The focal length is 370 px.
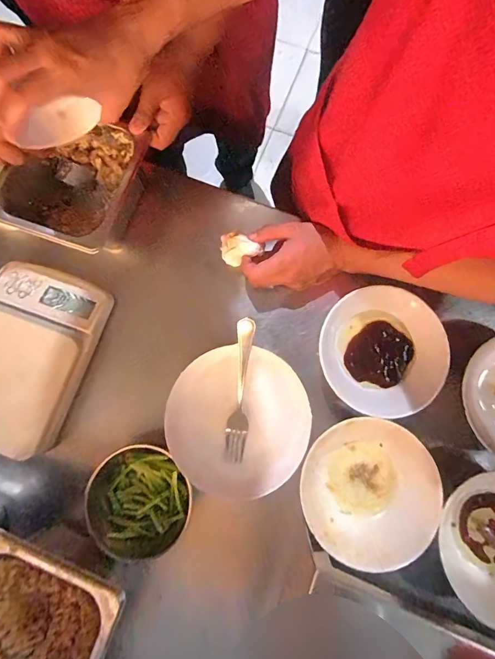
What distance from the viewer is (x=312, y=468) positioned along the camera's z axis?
1.626 ft

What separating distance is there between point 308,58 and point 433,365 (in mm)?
1551

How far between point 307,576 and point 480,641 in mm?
212

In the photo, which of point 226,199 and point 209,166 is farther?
point 209,166

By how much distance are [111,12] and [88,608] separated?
56.6cm

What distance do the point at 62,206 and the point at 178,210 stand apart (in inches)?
6.36

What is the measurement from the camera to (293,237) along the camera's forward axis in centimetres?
47.4

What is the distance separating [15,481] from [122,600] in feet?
0.78

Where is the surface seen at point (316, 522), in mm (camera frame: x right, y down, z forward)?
(82, 215, 483)

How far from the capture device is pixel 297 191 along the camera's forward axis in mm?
500

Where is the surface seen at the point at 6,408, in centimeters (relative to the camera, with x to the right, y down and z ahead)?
(-29.3, 8.9, 49.5)

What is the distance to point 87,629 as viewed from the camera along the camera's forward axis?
1.415 ft

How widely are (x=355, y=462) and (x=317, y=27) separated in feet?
5.69

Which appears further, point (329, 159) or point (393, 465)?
point (393, 465)

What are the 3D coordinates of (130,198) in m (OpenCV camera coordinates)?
(-0.172, -0.199, 0.536)

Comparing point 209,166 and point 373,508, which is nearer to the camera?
point 373,508

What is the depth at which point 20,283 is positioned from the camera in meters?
0.51

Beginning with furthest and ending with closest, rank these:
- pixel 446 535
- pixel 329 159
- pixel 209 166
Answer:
pixel 209 166 → pixel 446 535 → pixel 329 159

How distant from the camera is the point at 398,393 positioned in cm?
48.6

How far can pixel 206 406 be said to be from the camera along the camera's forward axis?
0.50 m

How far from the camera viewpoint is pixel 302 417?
0.47 meters

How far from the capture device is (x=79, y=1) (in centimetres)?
40.1

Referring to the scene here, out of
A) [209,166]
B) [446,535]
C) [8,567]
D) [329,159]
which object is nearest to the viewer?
[329,159]
